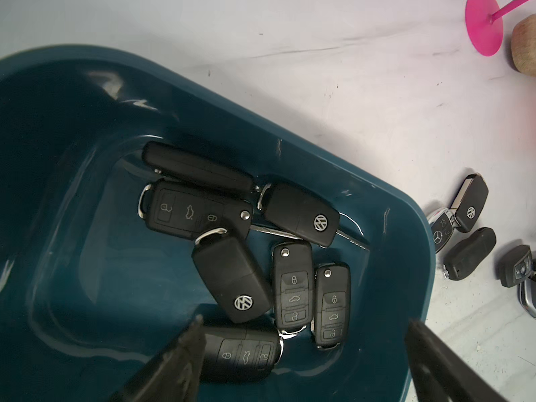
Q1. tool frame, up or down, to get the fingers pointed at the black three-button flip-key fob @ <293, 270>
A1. Down.

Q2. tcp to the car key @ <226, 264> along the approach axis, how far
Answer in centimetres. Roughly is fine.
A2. 5 centimetres.

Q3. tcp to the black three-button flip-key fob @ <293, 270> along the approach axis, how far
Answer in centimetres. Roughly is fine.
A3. 7 centimetres.

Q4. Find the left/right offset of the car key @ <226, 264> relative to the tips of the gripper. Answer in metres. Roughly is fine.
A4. 0.05 metres to the left.

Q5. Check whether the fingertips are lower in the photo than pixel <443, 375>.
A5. No.

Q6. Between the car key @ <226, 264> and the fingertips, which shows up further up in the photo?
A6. The car key @ <226, 264>.

